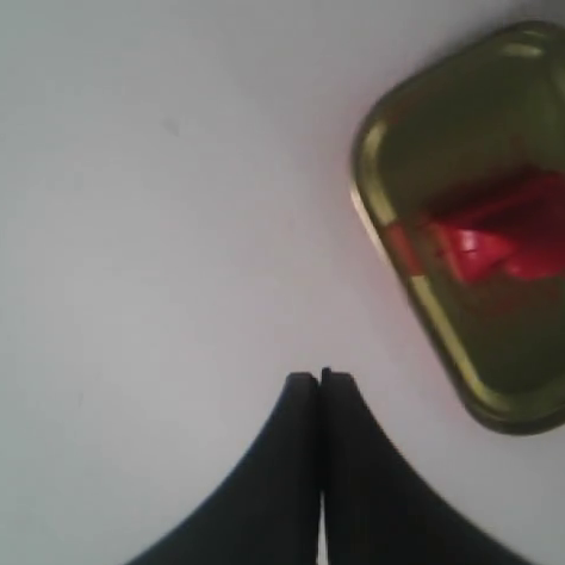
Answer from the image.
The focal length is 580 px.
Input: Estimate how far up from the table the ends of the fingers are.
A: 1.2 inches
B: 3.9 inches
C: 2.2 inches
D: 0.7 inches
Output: B
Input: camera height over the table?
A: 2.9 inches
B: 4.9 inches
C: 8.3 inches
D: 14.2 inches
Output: C
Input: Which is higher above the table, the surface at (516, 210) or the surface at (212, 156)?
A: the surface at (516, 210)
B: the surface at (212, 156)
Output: A
